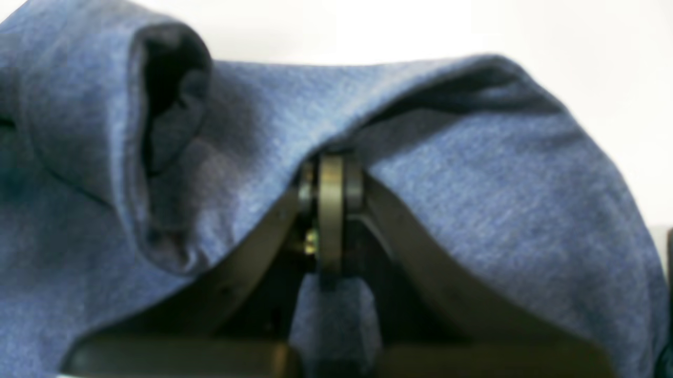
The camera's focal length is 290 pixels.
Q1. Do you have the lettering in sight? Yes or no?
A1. no

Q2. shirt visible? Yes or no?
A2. yes

